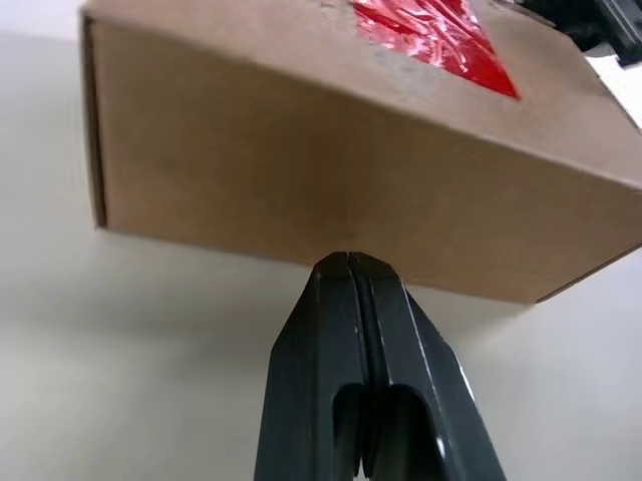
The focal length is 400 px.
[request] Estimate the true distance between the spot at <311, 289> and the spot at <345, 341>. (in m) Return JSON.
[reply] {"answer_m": 0.015}
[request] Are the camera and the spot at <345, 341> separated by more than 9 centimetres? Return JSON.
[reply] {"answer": false}
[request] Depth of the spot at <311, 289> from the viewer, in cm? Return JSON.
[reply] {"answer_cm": 7.4}
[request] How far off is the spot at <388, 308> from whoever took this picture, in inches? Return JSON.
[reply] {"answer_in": 2.7}
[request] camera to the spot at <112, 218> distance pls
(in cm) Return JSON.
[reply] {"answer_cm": 10.8}
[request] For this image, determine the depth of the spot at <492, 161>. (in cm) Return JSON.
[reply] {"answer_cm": 9.4}
